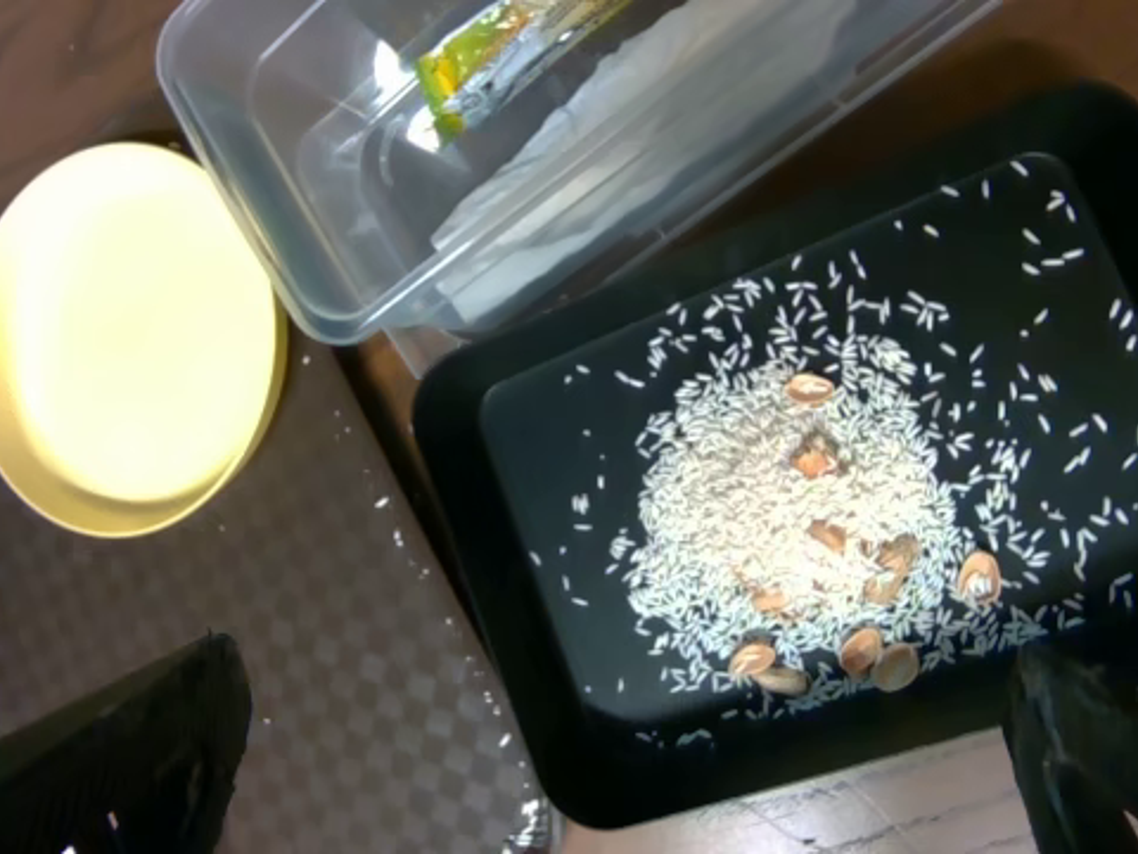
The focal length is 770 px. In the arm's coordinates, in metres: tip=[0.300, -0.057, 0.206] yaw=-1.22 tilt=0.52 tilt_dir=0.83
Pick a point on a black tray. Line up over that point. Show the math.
Black tray: at (619, 781)
Going straight down, the gripper lands at: (758, 530)
Error right in the picture ≈ -0.055 m
Error up in the picture ≈ -0.102 m
Picture right, in the arm's axes = (cos(yaw), sin(yaw)) = (cos(-1.22), sin(-1.22)) = (0.344, -0.939)
Picture up, in the arm's axes = (-sin(yaw), cos(yaw)) = (0.939, 0.344)
Move = error right × picture right + error up × picture up = -0.055 × (0.344, -0.939) + (-0.102) × (0.939, 0.344) = (-0.115, 0.017) m
Goal = tip + move = (0.300, -0.057) + (-0.115, 0.017) = (0.185, -0.040) m
Length of the move = √((-0.115)² + 0.017²) = 0.116 m
Lined up to begin with (within 0.02 m)? 0.116 ≥ 0.02, so no
